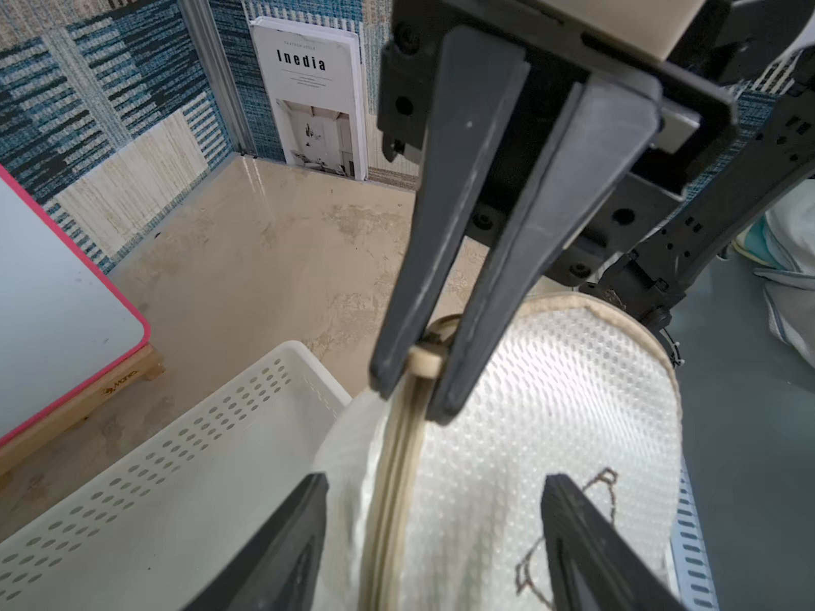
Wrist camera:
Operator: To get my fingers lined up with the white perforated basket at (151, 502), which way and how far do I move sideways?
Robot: left 279 millimetres
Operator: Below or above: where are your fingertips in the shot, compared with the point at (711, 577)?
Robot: above
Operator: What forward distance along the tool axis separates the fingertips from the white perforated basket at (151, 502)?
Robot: 149 millimetres
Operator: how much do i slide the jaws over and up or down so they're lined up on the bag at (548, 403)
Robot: right 36 millimetres, then up 7 millimetres
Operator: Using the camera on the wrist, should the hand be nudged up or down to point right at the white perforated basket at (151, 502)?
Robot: down
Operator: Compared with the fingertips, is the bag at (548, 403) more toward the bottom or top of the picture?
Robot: top
